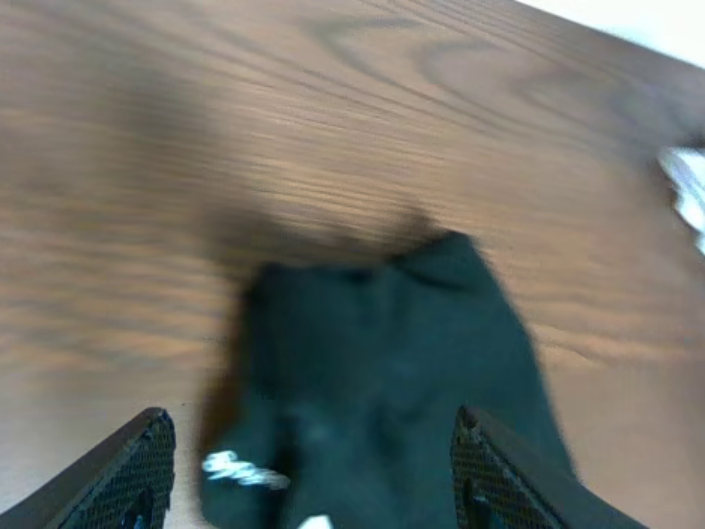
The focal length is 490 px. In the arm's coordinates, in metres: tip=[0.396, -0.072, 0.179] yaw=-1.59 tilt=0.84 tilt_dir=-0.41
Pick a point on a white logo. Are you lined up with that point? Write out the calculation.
White logo: at (224, 463)
Spot straight below the gripper: (162, 417)
Gap right in the image ≈ 0.031 m
Gap up in the image ≈ -0.022 m
Image right, in the arm's axes = (cos(yaw), sin(yaw)) = (cos(-1.59), sin(-1.59)) = (-0.019, -1.000)
Image up, in the arm's axes = (-sin(yaw), cos(yaw)) = (1.000, -0.019)
Move = gap right × image right + gap up × image up = 0.031 × (-0.019, -1.000) + (-0.022) × (1.000, -0.019) = (-0.023, -0.031) m
Goal = tip + move = (0.396, -0.072) + (-0.023, -0.031) = (0.373, -0.103) m
Length of the move = √((-0.023)² + (-0.031)²) = 0.039 m
Lined up (within 0.02 m)? 0.039 ≥ 0.02, so no
